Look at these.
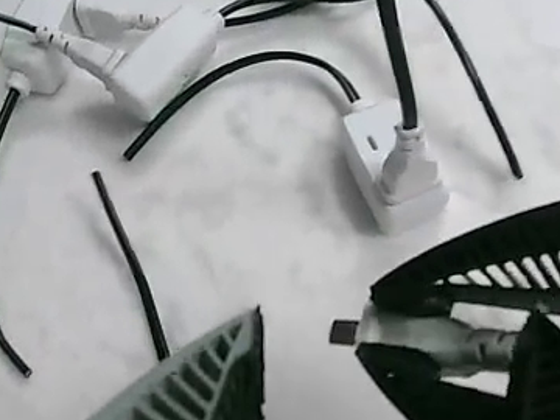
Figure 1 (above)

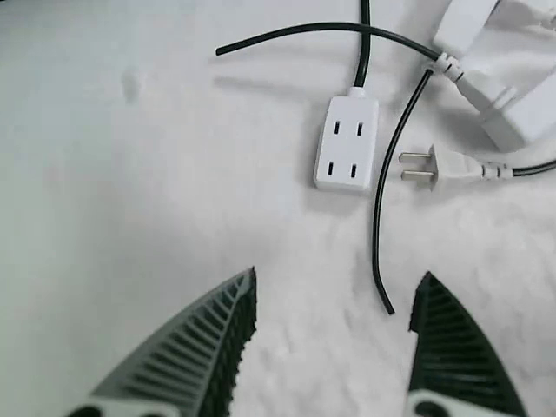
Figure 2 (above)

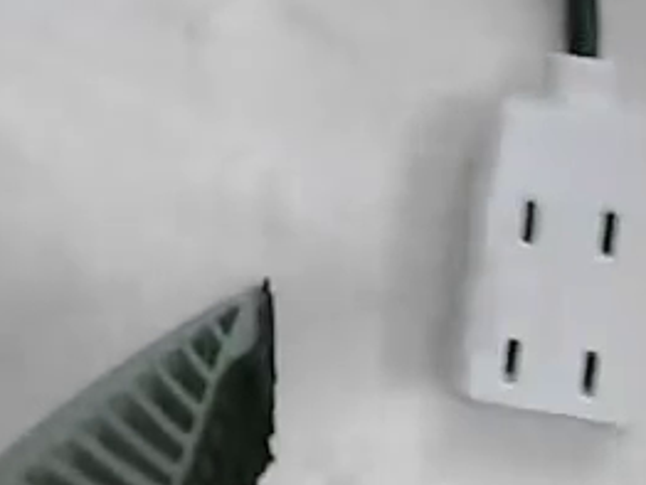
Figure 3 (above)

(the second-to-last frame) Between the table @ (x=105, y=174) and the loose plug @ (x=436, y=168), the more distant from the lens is the table.
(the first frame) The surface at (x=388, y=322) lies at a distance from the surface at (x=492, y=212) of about 141 mm.
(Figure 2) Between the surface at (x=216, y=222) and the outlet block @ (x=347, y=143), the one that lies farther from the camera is the surface at (x=216, y=222).
